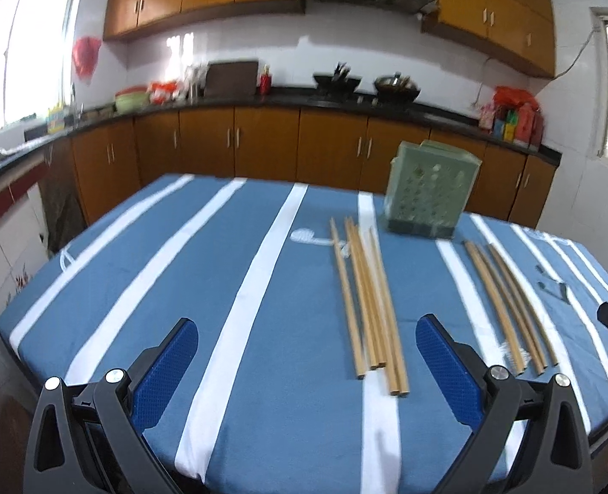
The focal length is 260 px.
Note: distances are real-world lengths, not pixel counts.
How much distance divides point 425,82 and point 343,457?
2216 millimetres

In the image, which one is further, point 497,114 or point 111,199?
point 497,114

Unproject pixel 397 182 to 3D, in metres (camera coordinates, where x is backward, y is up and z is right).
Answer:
(-0.362, 0.095, 0.137)

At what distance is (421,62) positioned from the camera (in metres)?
1.499

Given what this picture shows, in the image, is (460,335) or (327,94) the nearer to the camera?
(460,335)

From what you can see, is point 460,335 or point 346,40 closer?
point 460,335

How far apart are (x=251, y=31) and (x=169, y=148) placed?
1113 millimetres

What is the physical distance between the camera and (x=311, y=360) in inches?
8.31

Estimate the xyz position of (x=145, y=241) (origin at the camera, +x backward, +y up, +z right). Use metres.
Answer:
(-0.335, 0.007, -0.232)

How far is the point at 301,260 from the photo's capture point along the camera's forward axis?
1.083 ft

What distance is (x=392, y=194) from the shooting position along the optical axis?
1.257 ft

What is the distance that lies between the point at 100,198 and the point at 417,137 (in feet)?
6.347

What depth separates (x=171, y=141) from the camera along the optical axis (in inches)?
57.35

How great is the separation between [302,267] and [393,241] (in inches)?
6.26

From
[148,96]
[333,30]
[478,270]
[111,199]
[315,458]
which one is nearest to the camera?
[315,458]

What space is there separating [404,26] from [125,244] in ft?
7.252

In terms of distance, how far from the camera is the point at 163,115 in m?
1.359

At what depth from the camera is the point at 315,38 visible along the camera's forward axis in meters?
1.501

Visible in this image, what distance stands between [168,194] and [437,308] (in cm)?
50.4

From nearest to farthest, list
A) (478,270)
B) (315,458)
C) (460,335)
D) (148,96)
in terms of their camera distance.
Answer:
(315,458)
(460,335)
(478,270)
(148,96)

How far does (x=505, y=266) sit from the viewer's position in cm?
34.3

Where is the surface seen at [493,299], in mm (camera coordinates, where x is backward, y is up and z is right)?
(-275, -70, 248)

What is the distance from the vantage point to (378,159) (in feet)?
4.714
